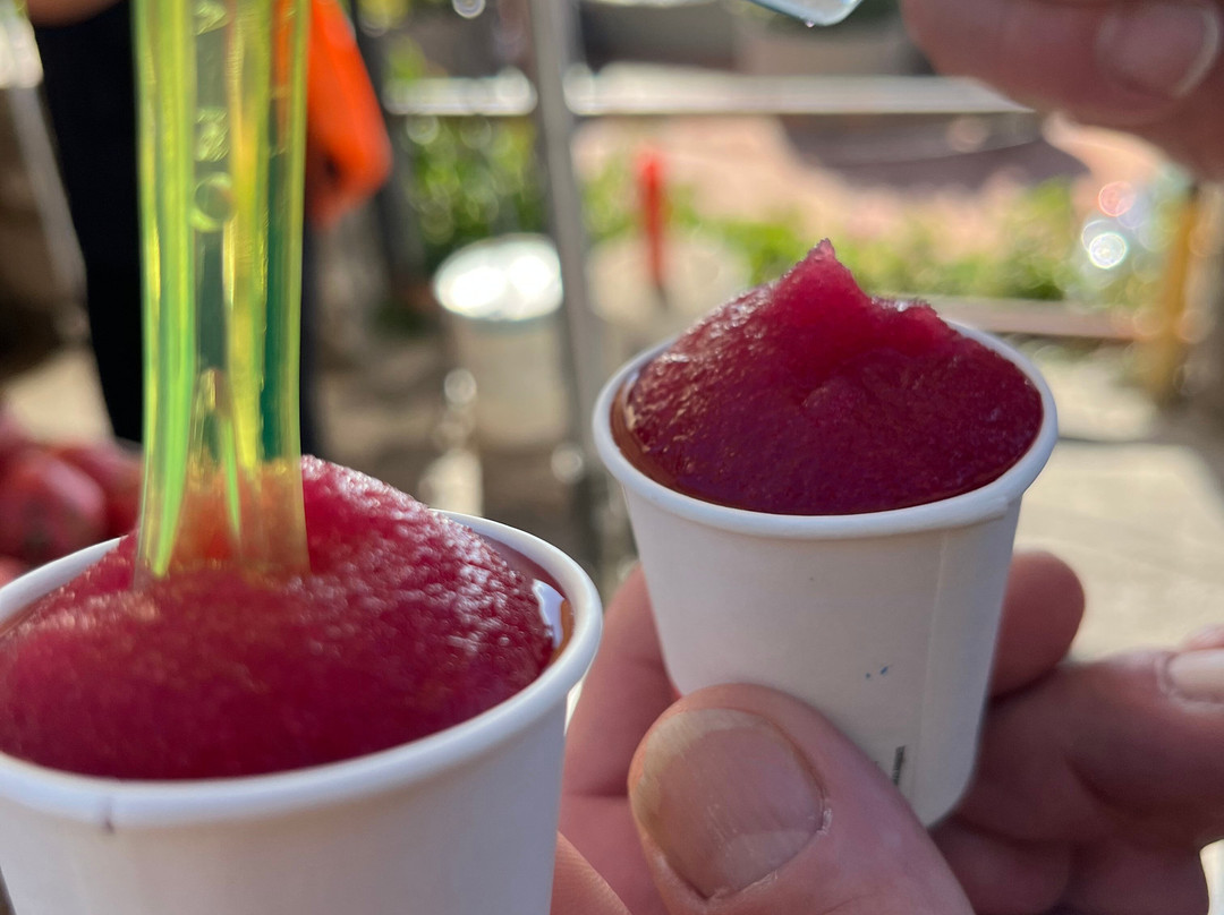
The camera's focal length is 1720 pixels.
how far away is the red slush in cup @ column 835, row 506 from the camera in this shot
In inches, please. 7.3 in
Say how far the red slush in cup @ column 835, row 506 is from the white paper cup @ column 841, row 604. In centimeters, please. 1.2 cm
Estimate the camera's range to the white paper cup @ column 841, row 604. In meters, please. 0.190 m
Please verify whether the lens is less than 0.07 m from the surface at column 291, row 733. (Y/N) N
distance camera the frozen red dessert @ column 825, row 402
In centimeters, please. 18.7 cm
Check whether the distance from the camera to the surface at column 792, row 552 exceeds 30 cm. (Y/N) N
